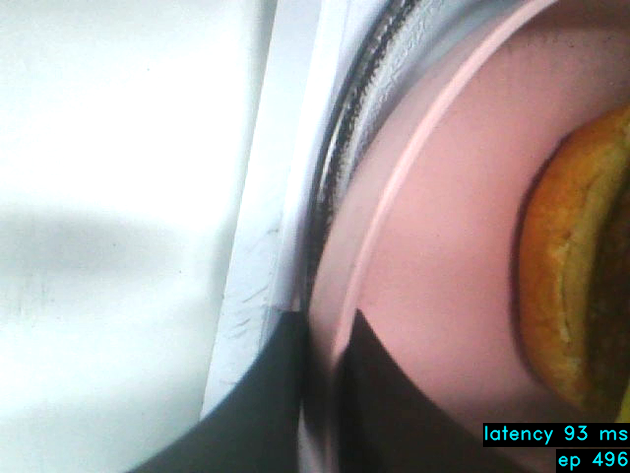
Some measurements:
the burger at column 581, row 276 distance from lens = 149 millimeters
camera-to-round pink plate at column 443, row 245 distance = 151 millimeters
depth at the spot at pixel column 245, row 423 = 71 millimeters
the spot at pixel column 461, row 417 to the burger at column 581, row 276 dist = 59 millimeters
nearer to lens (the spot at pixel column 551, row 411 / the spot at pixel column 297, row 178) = the spot at pixel column 297, row 178
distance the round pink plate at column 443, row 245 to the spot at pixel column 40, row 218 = 119 millimeters
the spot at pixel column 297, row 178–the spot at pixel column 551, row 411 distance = 126 millimeters
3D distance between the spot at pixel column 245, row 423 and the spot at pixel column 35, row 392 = 110 millimeters
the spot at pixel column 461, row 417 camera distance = 162 millimeters
